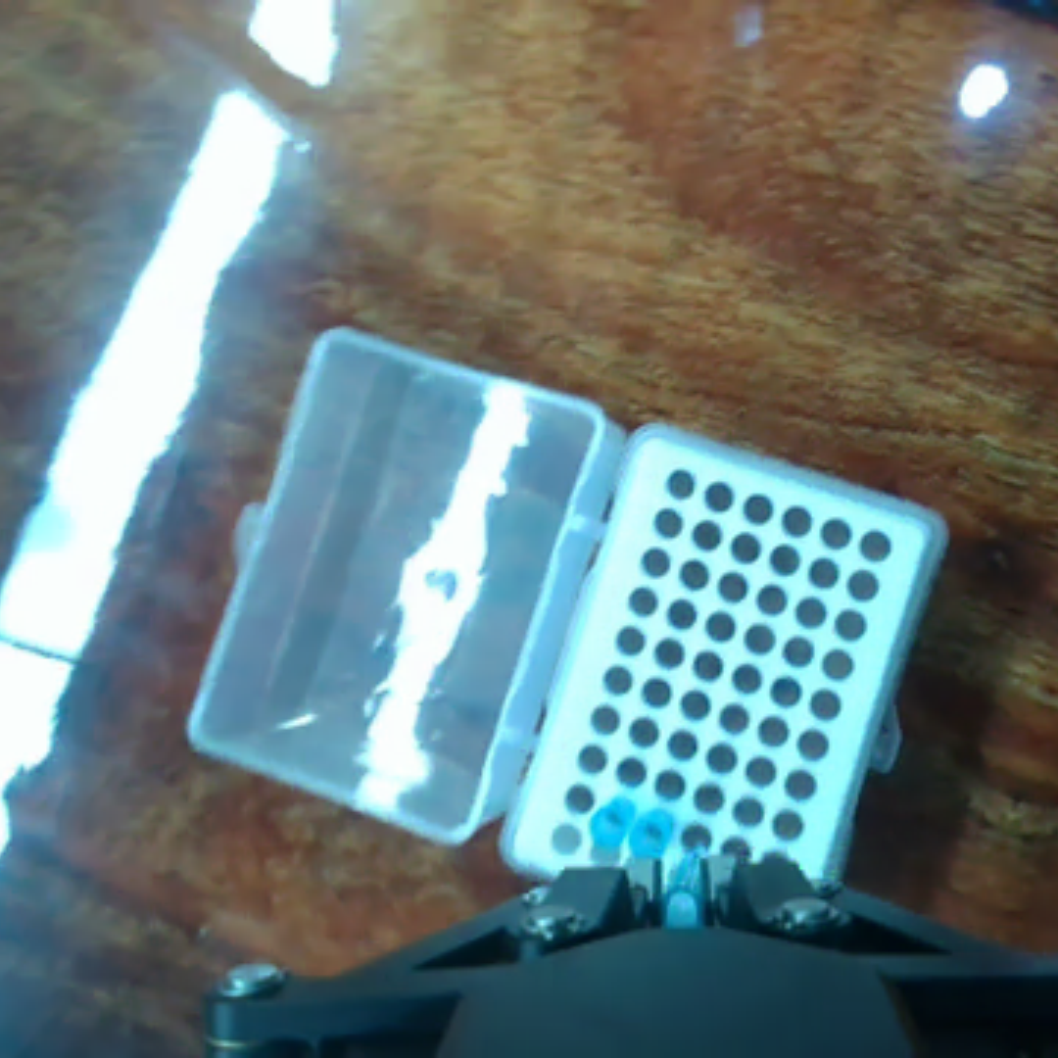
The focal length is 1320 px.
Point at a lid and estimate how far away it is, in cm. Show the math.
Pixel: (430, 527)
Opposite edges: (337, 801), (480, 374)
Size in the image = √((480 - 337)² + (801 - 374)²) = 450 px
True size ≈ 13.3 cm
Depth = focal length · true size / size in the image = 1320 · 13.3 / 450 = 39.0 cm
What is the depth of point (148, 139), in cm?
40.9
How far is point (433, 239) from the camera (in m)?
0.404
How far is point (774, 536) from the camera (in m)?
0.338
